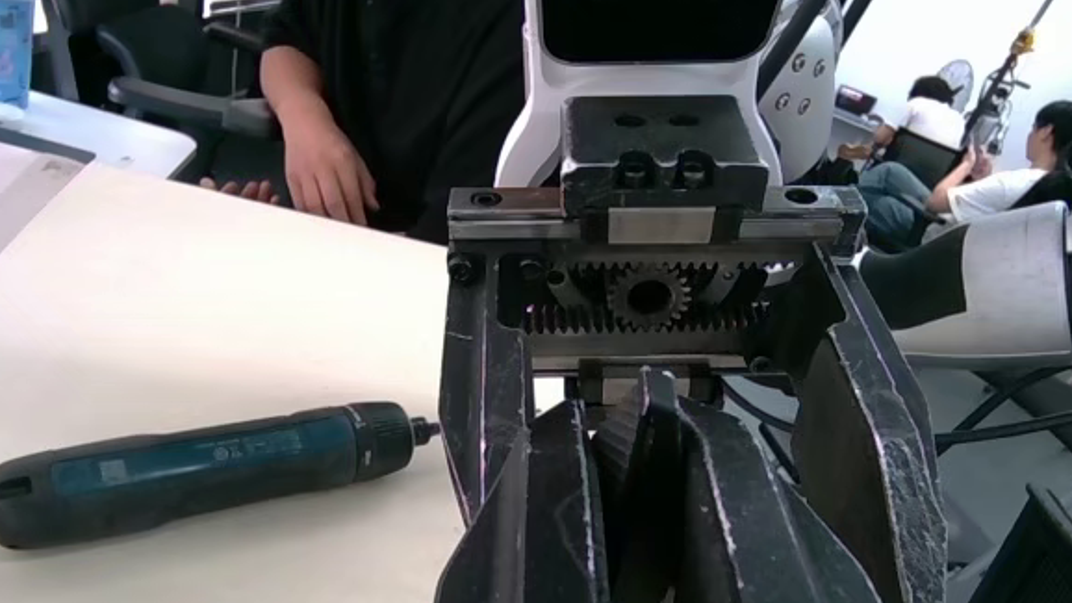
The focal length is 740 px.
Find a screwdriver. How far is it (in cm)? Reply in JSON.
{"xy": [130, 485], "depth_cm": 27.0}
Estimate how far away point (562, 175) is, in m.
0.12
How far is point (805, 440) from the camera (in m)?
0.12
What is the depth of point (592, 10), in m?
0.12
